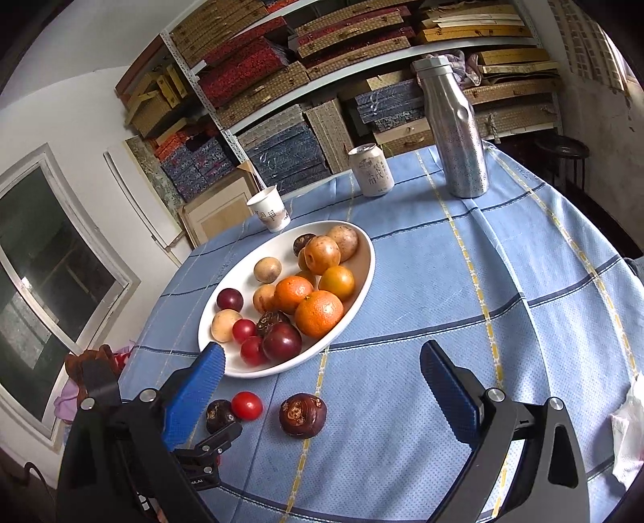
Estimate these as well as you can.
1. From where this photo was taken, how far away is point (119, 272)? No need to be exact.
Approx. 112 centimeters.
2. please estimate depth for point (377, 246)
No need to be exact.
Approx. 33 centimeters.
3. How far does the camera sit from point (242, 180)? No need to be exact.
Approx. 127 centimeters.
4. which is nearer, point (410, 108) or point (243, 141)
Point (410, 108).
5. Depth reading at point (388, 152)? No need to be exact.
Approx. 113 centimeters.
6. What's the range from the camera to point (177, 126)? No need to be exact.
Approx. 123 centimeters.
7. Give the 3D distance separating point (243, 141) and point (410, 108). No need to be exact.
Approx. 92 centimeters.
